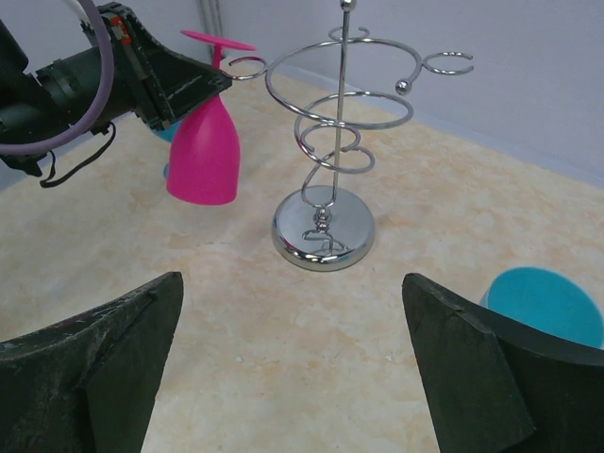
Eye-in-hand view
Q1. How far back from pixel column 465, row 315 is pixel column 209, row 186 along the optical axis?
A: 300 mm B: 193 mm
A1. A: 300 mm

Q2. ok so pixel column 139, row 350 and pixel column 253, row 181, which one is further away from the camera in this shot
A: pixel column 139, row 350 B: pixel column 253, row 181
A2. B: pixel column 253, row 181

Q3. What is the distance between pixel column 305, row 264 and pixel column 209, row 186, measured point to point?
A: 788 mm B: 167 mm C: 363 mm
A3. B: 167 mm

